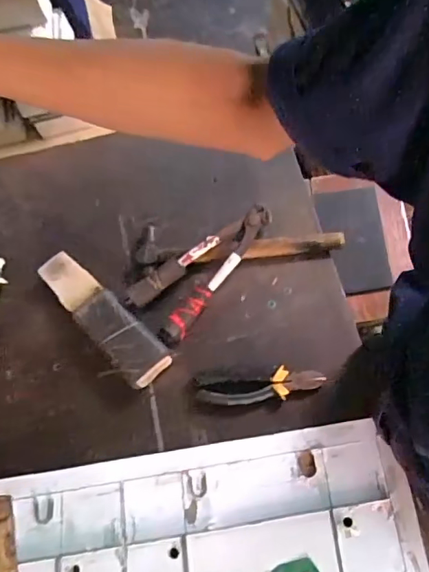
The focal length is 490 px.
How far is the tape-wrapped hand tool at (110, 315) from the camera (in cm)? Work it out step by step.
Opposite edges: (44, 262), (157, 376)
Real size across the view: about 20.2 cm
Size in the image = sqrt((157 - 44)^2 + (376 - 262)^2) = 161 px
Distance = focal length * real size / size in the image = 490 * 20.2 / 161 = 61.5 cm
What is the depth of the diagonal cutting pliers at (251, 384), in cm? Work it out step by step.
Opposite edges: (194, 390), (327, 380)
Real size across the view: about 16.0 cm
Size in the image = sqrt((327 - 194)^2 + (390 - 380)^2) = 133 px
Distance = focal length * real size / size in the image = 490 * 16.0 / 133 = 58.9 cm
